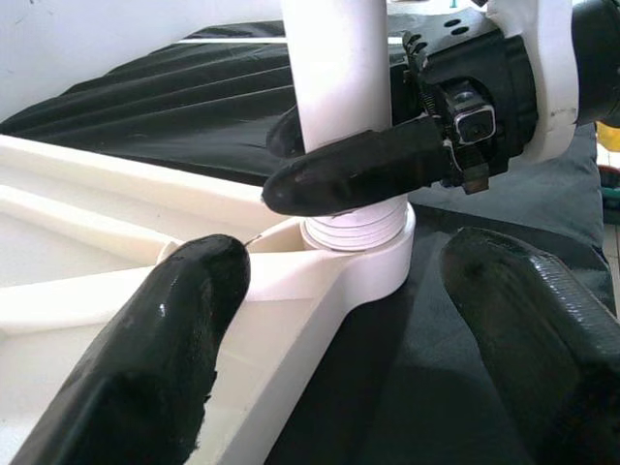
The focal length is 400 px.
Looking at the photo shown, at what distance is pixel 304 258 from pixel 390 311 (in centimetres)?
6.6

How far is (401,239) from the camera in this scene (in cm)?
21.2

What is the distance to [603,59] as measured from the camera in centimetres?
12.3

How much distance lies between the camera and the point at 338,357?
0.715 ft

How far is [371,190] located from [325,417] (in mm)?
119

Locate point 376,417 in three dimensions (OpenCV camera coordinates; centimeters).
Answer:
(3.0, 9.1, 19.1)

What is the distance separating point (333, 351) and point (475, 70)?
6.22 inches

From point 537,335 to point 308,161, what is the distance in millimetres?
100

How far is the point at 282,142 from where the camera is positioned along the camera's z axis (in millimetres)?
205

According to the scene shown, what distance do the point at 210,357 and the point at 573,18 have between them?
0.143 metres

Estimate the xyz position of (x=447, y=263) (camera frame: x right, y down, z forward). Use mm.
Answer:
(33, 8, 99)

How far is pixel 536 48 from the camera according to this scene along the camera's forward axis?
12.0 cm

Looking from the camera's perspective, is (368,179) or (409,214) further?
(409,214)

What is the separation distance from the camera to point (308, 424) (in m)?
0.192

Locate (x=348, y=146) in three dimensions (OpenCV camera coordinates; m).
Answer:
(0.012, -0.030, 0.144)

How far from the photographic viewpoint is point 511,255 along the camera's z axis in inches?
2.90

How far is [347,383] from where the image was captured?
8.12 inches

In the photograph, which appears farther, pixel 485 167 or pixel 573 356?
pixel 485 167

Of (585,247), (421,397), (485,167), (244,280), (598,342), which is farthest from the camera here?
(585,247)

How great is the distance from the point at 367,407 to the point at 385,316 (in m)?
0.056

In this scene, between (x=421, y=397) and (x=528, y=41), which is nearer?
(x=528, y=41)

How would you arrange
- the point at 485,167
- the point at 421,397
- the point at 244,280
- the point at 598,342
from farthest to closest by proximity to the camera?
the point at 421,397
the point at 485,167
the point at 244,280
the point at 598,342

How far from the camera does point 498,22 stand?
5.02 inches
